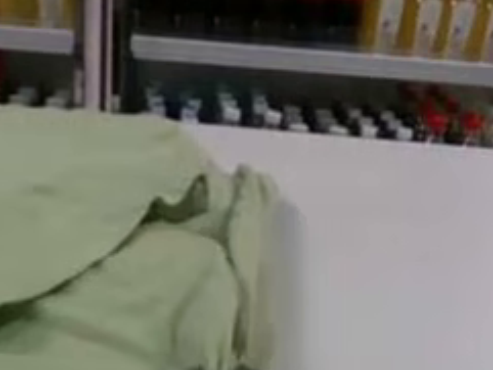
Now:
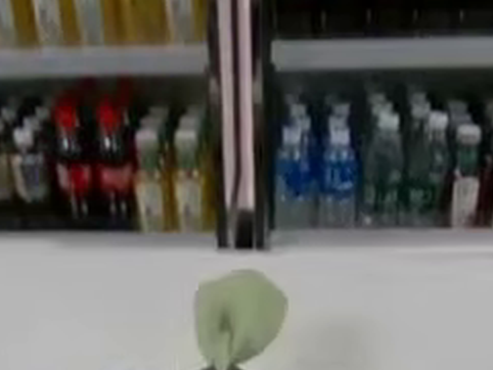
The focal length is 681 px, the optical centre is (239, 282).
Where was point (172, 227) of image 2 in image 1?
hidden
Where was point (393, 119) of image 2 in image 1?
[236, 112]
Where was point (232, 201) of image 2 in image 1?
hidden
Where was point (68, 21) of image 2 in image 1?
out of view
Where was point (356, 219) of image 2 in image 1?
hidden
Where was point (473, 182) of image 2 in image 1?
hidden
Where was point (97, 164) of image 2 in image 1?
out of view
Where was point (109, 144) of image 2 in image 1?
out of view
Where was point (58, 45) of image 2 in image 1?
out of view
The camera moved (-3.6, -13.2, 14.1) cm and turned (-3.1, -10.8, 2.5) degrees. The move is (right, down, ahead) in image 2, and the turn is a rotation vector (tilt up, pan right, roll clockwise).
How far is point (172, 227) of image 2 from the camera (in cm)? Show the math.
Match in image 1: hidden, so can't triangulate
Estimated depth ≈ 124.3 cm
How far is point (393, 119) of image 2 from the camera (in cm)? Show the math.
Match in image 1: (236, 112)
Lens distortion: small
Corrected for the turn = (236, 112) rotated by (3.1, 10.8, -2.5) degrees = (358, 67)
Shift in y = 67 - 119 = -52 px
Pixels from centre = 67 - 282 = -215 px
Depth = (focal length · move down - pixels from centre · move ahead) / shift = (681 · (-13.2) - (-215) · 14.1) / (-52) = (-8989.2 - (-3031.5)) / (-52) = -5957.7 / (-52) = 114.6 cm
